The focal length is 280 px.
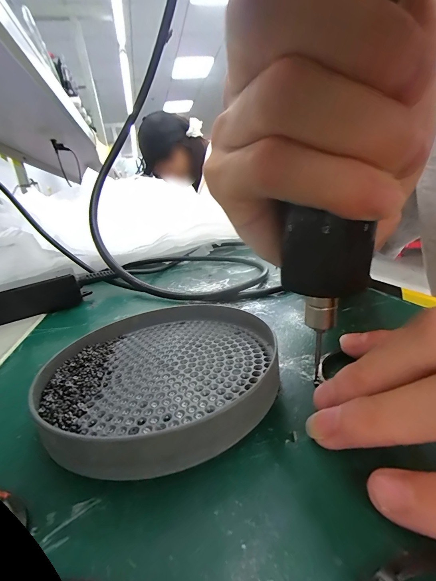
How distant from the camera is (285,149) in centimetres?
7.8

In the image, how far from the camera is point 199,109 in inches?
37.40

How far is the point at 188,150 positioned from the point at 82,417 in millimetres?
1051

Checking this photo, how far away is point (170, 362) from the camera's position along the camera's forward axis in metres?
0.15

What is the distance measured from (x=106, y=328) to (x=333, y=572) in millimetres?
156

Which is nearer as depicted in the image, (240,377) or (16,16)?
(240,377)

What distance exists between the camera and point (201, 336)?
0.17m

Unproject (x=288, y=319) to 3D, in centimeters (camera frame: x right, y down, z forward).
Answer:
(4.9, 2.0, 19.8)

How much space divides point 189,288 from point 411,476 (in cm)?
24.7

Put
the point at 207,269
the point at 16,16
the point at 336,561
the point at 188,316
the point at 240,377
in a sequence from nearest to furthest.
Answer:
1. the point at 336,561
2. the point at 240,377
3. the point at 188,316
4. the point at 207,269
5. the point at 16,16

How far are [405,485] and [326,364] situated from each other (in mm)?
66

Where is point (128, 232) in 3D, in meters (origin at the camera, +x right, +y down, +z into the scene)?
(-0.303, -0.196, 0.956)

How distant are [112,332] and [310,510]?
145 mm

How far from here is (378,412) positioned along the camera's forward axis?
3.27 inches

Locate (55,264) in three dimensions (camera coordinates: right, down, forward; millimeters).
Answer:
(-212, -34, 370)

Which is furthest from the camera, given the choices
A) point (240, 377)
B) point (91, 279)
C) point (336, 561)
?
point (91, 279)

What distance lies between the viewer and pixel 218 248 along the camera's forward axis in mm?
471

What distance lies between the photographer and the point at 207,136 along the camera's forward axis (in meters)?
1.00

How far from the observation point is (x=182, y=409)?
4.47 inches

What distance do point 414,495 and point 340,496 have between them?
0.02 meters

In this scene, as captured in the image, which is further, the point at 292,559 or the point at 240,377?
the point at 240,377

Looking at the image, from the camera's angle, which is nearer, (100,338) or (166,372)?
(166,372)

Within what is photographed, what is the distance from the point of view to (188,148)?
1.00m
